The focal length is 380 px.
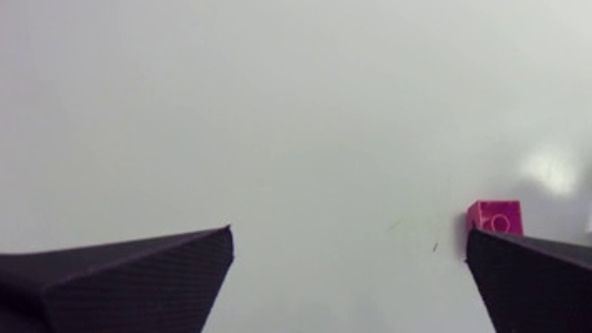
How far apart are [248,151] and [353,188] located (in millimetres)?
76

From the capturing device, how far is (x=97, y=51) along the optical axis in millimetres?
307

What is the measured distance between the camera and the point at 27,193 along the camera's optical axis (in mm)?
255

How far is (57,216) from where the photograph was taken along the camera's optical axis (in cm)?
24.7

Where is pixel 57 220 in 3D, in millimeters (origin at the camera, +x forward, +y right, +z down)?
(246, -182, 43)

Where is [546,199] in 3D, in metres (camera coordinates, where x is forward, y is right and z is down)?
(0.236, 0.182, 0.028)

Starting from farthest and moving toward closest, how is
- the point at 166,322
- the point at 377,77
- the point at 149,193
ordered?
1. the point at 377,77
2. the point at 149,193
3. the point at 166,322

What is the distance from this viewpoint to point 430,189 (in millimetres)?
244

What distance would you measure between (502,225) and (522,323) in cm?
16.4

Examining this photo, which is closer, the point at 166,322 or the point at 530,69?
the point at 166,322

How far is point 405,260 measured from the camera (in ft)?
0.746

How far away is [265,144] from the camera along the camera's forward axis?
0.263 m

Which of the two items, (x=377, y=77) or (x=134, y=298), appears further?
(x=377, y=77)

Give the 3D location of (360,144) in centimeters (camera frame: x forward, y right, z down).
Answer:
(26.0, 4.4, -1.5)

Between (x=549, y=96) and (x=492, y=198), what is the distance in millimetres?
120

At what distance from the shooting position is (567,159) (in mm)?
246

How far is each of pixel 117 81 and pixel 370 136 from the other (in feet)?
0.694

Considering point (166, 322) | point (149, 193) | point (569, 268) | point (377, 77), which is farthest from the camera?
point (377, 77)

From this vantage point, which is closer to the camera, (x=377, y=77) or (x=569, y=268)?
(x=569, y=268)

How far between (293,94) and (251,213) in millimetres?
93

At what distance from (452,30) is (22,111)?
0.402 metres

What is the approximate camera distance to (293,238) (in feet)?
0.777

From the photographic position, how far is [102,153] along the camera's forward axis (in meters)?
0.266
